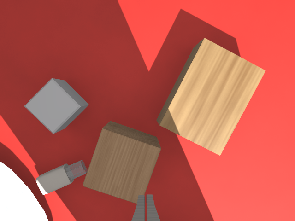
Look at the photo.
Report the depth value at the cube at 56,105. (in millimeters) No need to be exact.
172 mm.
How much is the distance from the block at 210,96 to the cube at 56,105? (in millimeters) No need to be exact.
119 mm.
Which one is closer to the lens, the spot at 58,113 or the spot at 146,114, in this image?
The spot at 58,113.
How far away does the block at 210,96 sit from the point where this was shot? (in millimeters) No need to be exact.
172 mm.
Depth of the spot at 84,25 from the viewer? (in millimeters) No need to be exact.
197 mm.
